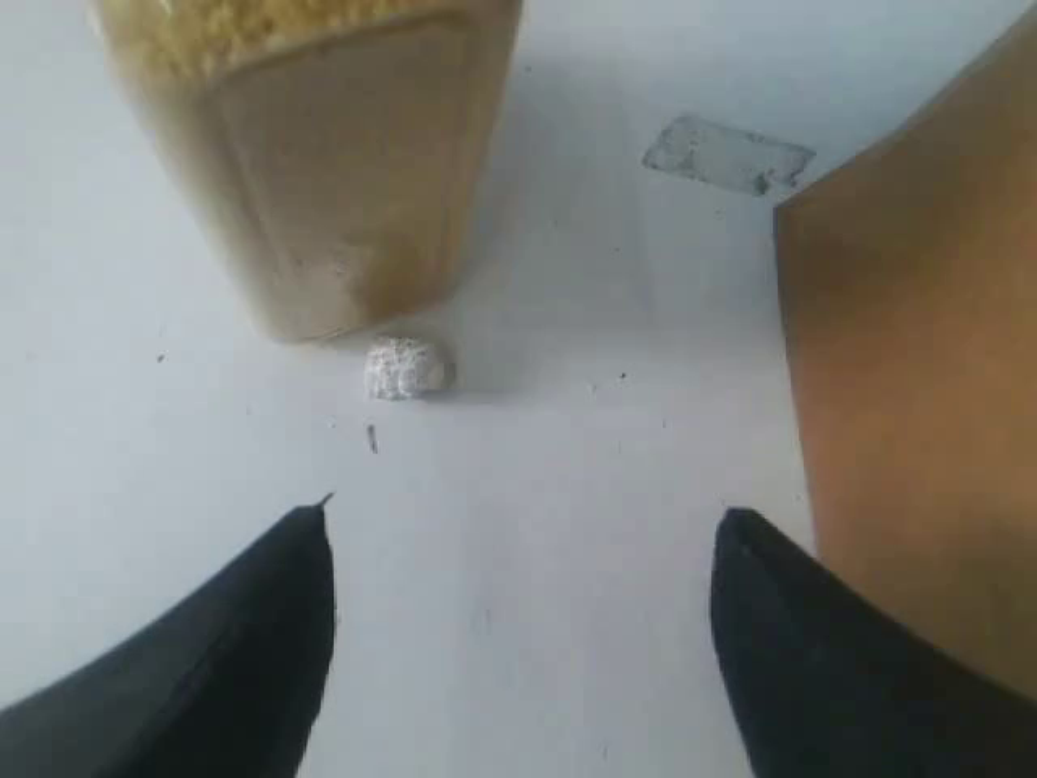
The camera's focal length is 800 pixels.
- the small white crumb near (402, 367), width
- approximately 0.6 in
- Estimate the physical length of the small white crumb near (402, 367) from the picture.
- approximately 0.9 in
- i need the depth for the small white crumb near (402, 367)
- approximately 8.1 in
